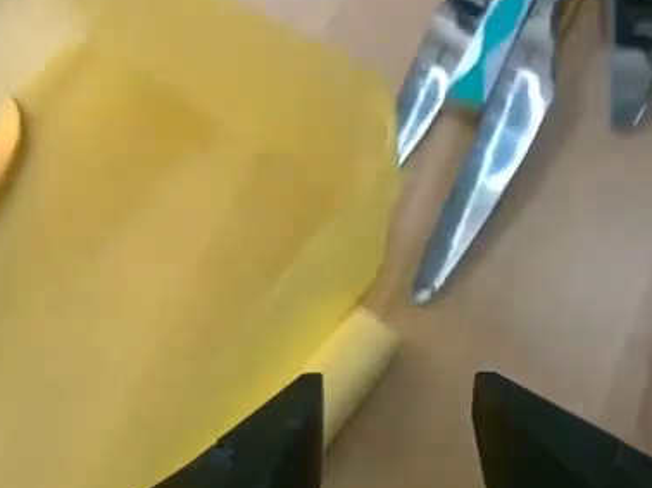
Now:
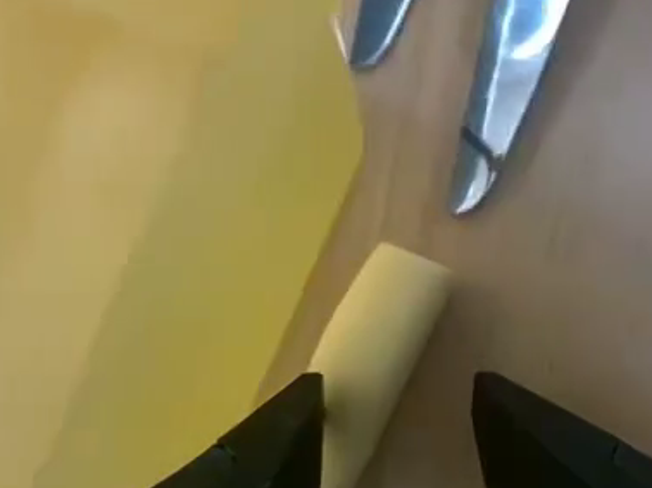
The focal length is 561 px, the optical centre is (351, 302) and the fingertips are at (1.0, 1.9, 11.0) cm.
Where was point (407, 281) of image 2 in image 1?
[370, 337]
